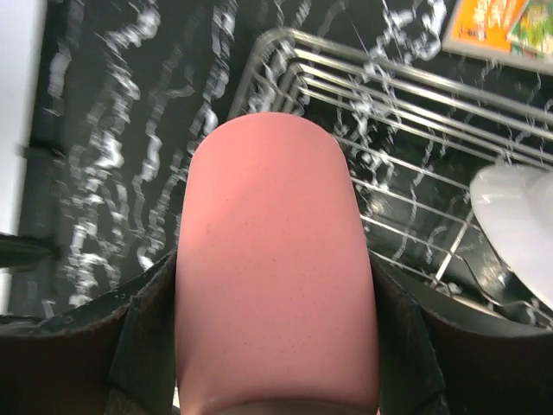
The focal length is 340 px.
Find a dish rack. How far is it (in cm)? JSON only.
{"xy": [416, 131], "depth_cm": 32.6}
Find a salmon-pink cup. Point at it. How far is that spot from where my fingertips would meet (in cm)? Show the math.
Where the fingertips would meet: at (275, 255), depth ≈ 14.9 cm
Salmon-pink cup: at (275, 326), depth ≈ 8.1 cm
Ahead = object depth - fingertip depth = 8.1 - 14.9 = -6.8 cm
Right of the fingertips ≈ 0.1 cm
Down from the fingertips ≈ 0.8 cm
Total distance = √(ahead² + right² + down²) = √((-6.8)² + 0.1² + 0.8²) = 6.8 cm
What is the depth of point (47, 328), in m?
0.064
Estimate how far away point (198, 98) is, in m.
0.364
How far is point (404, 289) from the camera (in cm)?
9.5
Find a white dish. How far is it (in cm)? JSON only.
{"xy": [511, 196], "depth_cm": 21.0}
